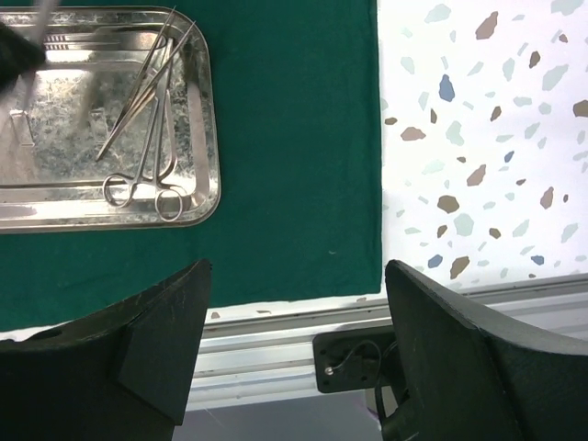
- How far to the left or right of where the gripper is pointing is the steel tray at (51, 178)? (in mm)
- About 205 millimetres left.
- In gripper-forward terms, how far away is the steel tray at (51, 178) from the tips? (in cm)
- Around 13.7 centimetres to go.
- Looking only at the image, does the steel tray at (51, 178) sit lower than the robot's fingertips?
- No.
